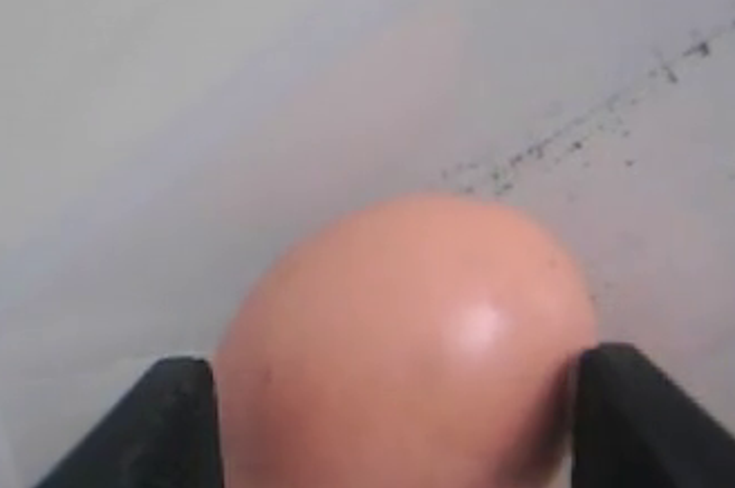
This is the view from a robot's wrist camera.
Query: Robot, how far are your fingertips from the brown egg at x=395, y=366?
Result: 8 millimetres
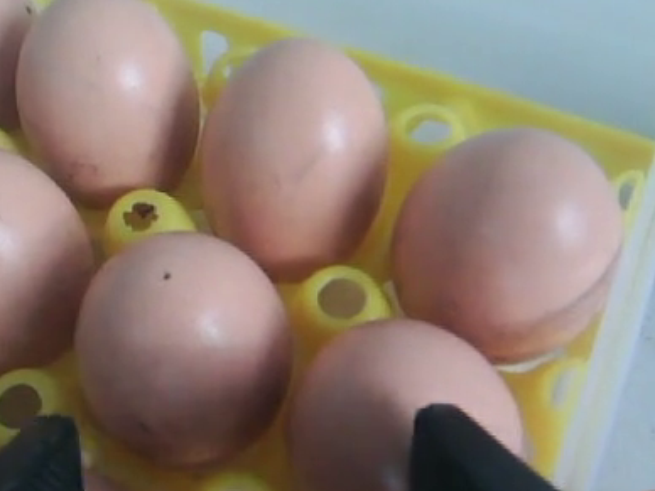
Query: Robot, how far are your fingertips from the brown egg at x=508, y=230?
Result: 64 millimetres
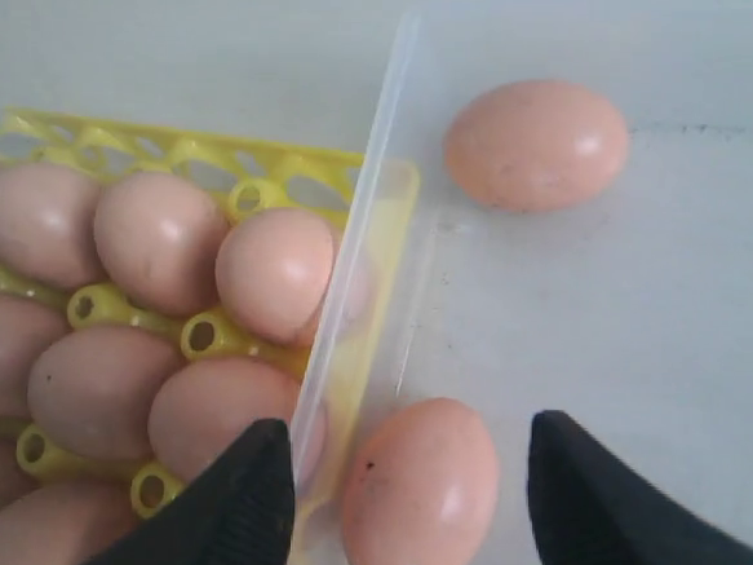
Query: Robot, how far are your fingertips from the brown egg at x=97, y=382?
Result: 102 millimetres
